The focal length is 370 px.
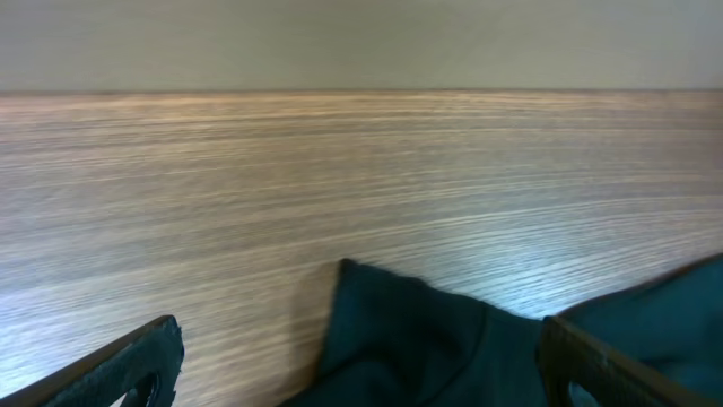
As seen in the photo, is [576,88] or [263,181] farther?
[576,88]

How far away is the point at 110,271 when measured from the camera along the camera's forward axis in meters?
0.17

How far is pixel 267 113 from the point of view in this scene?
222mm

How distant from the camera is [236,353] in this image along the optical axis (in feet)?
0.57

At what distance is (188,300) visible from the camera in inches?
6.91

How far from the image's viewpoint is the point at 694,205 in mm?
318

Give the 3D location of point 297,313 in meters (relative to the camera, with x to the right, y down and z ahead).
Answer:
(-0.033, 0.056, 0.188)

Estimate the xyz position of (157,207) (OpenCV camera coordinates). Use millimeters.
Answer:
(-104, 2, 185)

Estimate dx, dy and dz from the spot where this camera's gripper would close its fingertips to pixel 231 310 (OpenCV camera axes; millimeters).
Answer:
(-63, 19, 84)

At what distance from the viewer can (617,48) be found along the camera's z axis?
0.27m

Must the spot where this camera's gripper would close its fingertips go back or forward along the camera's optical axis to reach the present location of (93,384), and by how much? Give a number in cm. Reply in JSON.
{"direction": "back", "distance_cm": 3.0}

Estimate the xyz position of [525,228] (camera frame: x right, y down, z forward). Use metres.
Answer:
(0.113, 0.017, 0.252)

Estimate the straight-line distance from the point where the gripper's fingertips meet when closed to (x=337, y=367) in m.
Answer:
0.10

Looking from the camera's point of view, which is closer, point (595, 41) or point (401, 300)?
point (401, 300)

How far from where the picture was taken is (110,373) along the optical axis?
6.9 centimetres

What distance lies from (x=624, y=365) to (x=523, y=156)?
0.23 meters

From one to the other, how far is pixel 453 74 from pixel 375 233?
0.424 feet

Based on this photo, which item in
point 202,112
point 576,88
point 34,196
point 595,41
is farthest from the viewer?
point 576,88

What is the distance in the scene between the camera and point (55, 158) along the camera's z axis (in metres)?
0.18

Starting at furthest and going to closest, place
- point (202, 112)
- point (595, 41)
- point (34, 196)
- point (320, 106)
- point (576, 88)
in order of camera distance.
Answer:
point (576, 88) > point (595, 41) > point (320, 106) > point (202, 112) > point (34, 196)

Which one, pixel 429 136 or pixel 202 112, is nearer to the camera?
pixel 202 112

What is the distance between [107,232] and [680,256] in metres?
0.40

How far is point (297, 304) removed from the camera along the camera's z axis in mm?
190

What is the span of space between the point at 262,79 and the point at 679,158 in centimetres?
37.3

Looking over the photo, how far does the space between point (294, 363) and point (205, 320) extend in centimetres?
4.8

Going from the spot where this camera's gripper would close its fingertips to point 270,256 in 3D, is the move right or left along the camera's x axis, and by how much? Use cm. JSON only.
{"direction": "left", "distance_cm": 4.8}

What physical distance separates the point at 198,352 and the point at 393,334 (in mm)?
98
